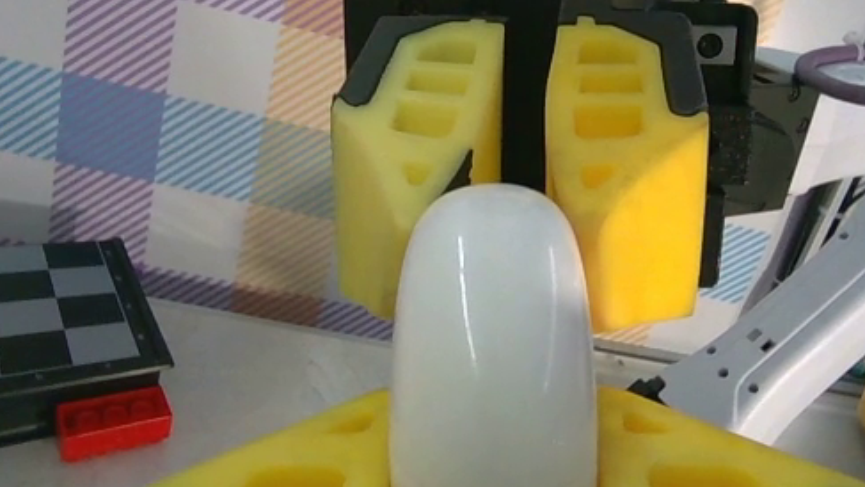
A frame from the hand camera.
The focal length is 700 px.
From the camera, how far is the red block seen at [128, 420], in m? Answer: Its depth is about 0.453 metres.
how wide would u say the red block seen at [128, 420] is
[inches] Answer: 1.4 inches
